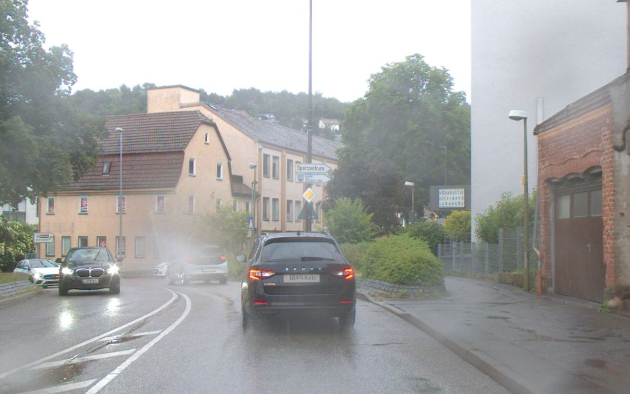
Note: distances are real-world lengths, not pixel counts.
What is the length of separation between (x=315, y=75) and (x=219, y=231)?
30.3m

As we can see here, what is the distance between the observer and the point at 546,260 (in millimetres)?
17007

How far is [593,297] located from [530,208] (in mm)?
6609

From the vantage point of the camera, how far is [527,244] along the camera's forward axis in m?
18.0

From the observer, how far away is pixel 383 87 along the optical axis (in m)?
62.3

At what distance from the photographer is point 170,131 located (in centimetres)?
5957

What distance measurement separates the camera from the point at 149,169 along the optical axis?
57935mm

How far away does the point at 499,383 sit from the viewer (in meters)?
7.50

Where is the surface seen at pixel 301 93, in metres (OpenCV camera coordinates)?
(-0.52, -3.66, 28.64)

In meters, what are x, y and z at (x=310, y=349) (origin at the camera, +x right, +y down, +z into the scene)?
(-0.06, 1.82, 9.58)

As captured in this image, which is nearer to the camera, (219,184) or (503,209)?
(503,209)

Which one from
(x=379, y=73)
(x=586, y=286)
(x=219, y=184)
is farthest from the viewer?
(x=379, y=73)

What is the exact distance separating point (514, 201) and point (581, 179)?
28.9 feet

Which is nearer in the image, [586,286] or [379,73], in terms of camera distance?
[586,286]

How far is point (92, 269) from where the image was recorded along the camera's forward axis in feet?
75.5

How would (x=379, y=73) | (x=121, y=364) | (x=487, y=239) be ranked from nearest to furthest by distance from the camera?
1. (x=121, y=364)
2. (x=487, y=239)
3. (x=379, y=73)

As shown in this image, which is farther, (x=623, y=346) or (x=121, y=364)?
(x=623, y=346)

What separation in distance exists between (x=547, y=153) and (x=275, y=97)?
13810 mm

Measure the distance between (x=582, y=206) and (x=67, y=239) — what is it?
174 ft

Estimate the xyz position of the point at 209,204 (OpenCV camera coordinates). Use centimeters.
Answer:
(-831, 53, 6046)

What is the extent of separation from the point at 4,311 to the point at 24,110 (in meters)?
16.9

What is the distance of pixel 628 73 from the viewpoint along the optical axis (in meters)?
13.4

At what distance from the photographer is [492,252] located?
2334 cm
